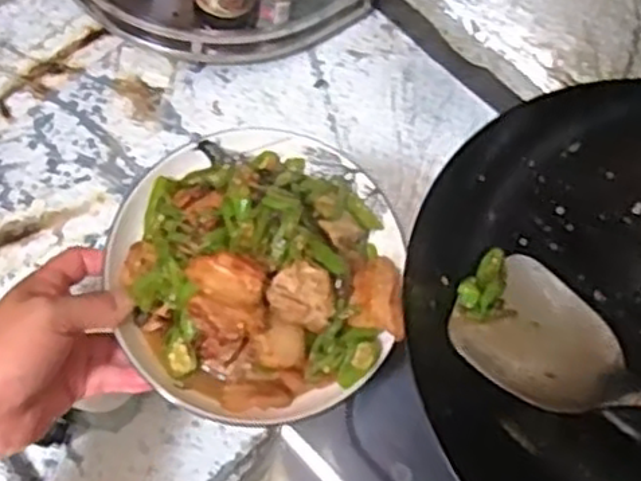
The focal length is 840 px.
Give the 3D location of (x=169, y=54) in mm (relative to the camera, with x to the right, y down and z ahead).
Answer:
(-148, -183, 805)

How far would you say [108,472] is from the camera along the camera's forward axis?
0.653m

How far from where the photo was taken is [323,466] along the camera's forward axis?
56.6 centimetres

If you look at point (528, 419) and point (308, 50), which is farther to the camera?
point (308, 50)

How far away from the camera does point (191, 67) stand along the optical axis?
807 millimetres

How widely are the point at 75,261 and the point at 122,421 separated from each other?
0.203 m

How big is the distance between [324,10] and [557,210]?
354 mm

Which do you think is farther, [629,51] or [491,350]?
[629,51]

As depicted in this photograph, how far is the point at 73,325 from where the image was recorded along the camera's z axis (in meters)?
0.464

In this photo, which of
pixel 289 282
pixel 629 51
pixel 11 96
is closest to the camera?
pixel 289 282

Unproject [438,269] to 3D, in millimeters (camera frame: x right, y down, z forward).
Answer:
(68, 15, 515)

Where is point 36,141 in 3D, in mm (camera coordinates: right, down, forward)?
(-264, -91, 756)

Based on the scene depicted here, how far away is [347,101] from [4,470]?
44.1 cm

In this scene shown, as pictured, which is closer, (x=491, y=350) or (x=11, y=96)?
(x=491, y=350)

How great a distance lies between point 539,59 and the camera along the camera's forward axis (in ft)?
2.482

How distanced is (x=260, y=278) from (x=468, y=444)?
157 millimetres

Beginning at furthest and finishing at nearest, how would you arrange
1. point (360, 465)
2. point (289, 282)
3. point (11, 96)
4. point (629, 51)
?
point (11, 96)
point (629, 51)
point (360, 465)
point (289, 282)

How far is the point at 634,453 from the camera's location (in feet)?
1.612

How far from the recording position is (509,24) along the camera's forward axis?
2.507 feet

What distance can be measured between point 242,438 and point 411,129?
12.88 inches

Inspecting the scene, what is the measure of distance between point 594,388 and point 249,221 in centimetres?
21.8

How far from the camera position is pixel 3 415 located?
0.445m

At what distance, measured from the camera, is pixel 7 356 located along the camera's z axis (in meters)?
0.442
